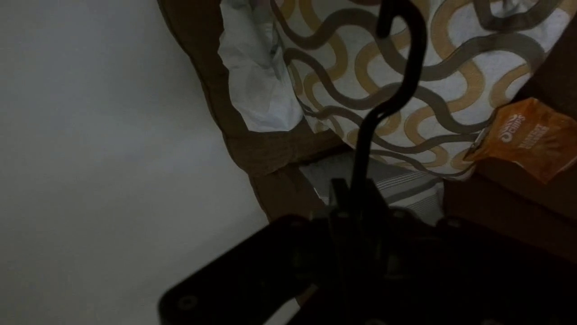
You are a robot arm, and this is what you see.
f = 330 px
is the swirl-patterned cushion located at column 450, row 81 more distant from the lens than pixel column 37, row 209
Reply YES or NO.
NO

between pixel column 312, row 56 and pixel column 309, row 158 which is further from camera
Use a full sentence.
Of pixel column 312, row 56 and pixel column 309, row 158, the one farther from the camera is pixel column 309, row 158.

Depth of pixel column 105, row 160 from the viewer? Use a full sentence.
From the look of it, pixel column 105, row 160 is 86.4 cm from the camera.

